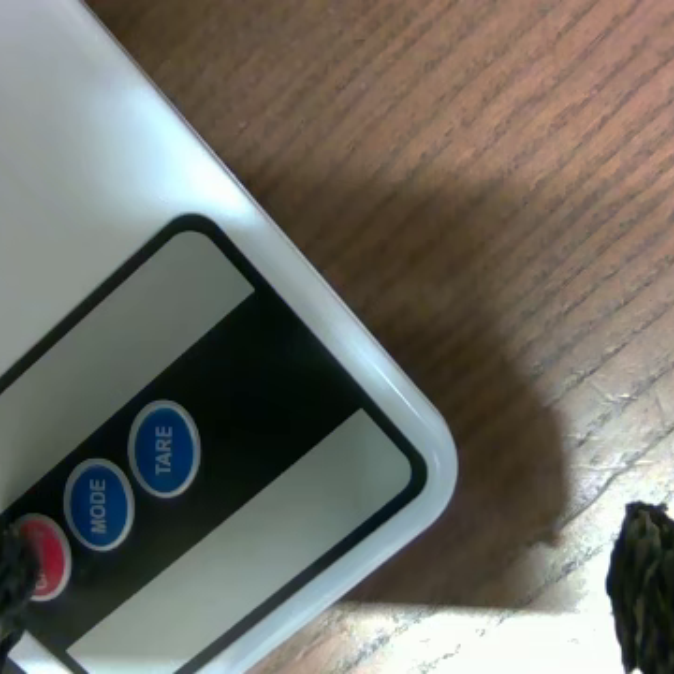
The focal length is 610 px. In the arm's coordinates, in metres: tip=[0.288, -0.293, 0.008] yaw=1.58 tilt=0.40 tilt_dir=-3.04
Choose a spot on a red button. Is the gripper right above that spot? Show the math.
Red button: at (43, 560)
Where the gripper would land: (319, 552)
Gap right in the image ≈ -0.043 m
Gap up in the image ≈ -0.001 m
Image right, in the arm's axes = (cos(yaw), sin(yaw)) = (cos(1.58), sin(1.58)) = (-0.009, 1.000)
Image up, in the arm's axes = (-sin(yaw), cos(yaw)) = (-1.000, -0.009)
Move = gap right * image right + gap up * image up = -0.043 * (-0.009, 1.000) + (-0.001) * (-1.000, -0.009) = (0.001, -0.043) m
Goal = tip + move = (0.288, -0.293) + (0.001, -0.043) = (0.289, -0.336) m
Length of the move = sqrt(0.001^2 + (-0.043)^2) = 0.043 m
Lined up (within 0.02 m)? 0.043 >= 0.02, so no
